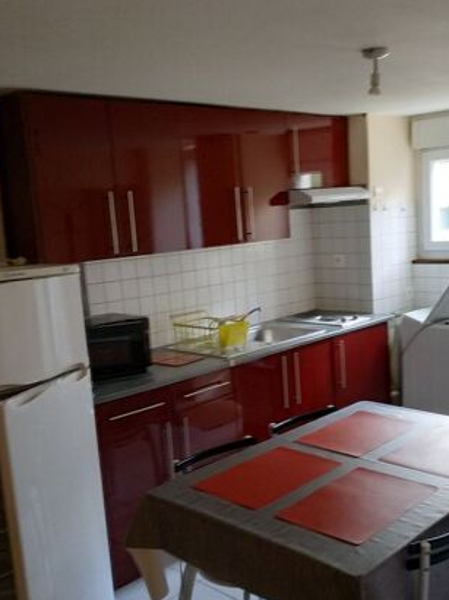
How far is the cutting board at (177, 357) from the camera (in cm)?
335.3
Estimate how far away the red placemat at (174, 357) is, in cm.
335.3
